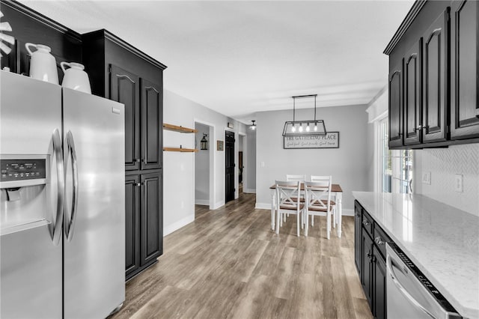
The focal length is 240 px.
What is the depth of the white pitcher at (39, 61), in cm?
174.0
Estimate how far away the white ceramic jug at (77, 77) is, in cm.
191.5
